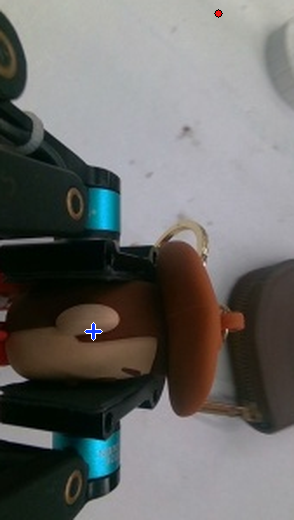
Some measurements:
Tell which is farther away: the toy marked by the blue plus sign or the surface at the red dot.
The surface at the red dot
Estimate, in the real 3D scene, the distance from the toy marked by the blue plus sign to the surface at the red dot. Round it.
24 cm
